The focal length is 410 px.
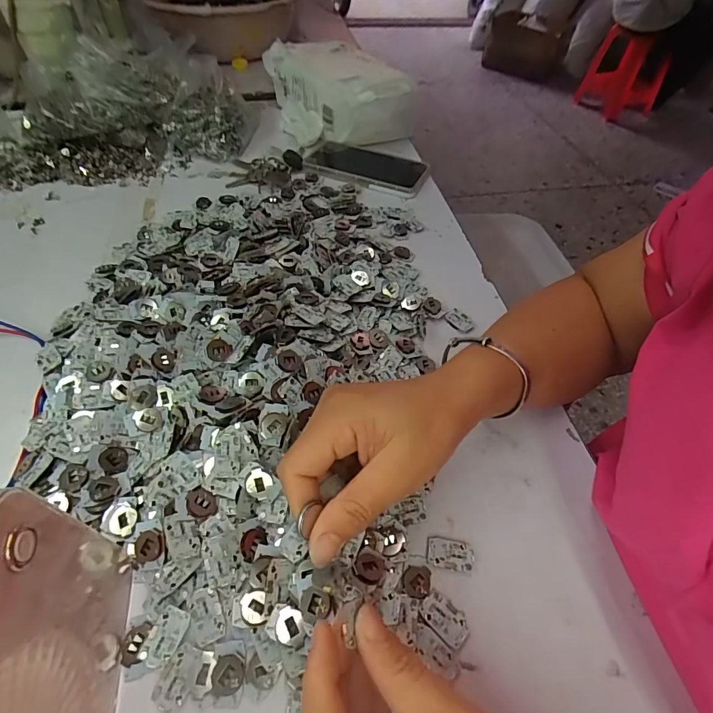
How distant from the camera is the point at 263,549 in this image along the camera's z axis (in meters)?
0.26

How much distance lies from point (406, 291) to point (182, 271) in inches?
8.82

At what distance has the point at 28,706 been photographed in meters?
0.18

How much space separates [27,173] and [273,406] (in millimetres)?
549

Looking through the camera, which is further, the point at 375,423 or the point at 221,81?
the point at 221,81

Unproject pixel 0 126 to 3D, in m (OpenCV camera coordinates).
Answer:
(-0.494, -0.319, 0.575)

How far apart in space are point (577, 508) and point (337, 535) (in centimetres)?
19.4

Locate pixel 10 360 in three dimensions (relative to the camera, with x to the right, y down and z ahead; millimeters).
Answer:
(-304, 4, 364)

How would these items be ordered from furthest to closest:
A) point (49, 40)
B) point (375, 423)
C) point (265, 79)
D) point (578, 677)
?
1. point (265, 79)
2. point (49, 40)
3. point (578, 677)
4. point (375, 423)

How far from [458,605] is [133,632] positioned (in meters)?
0.20

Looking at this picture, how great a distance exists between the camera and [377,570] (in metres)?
0.25

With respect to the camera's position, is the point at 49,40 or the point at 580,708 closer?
the point at 580,708

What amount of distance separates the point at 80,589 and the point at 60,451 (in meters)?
0.10

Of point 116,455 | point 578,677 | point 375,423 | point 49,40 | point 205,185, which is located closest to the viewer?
point 375,423

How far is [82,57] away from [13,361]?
45.6cm

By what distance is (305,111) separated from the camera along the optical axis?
637 millimetres

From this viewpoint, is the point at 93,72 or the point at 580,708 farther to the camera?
the point at 93,72

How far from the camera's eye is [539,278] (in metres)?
0.84

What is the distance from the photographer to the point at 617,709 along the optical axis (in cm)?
23.3

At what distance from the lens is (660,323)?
10.65 inches

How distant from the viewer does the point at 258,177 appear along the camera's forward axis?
1.822 feet

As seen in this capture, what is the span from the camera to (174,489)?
0.919 feet

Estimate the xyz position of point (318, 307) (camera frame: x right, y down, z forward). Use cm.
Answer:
(-3.4, -4.4, 37.9)
